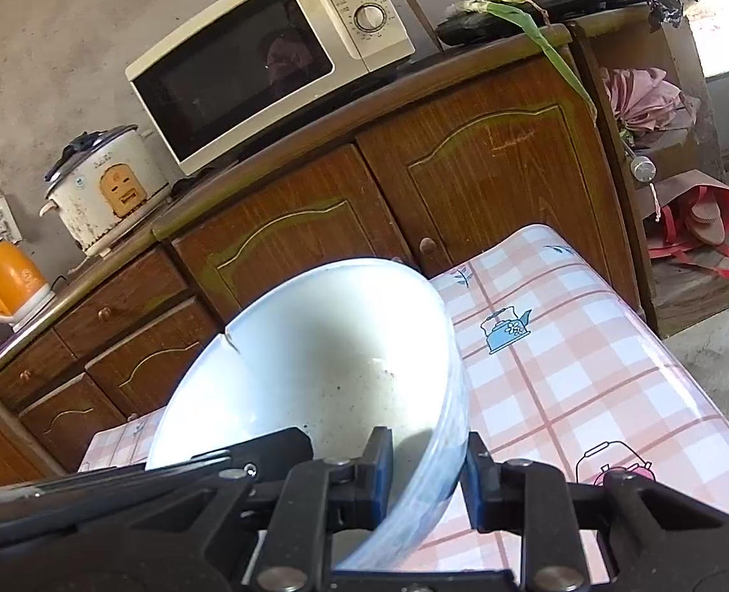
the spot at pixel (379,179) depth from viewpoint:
0.733 m
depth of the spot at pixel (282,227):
0.775 m
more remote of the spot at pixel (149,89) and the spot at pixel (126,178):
the spot at pixel (126,178)
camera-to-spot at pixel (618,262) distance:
0.786 m
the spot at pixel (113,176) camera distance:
0.906 m
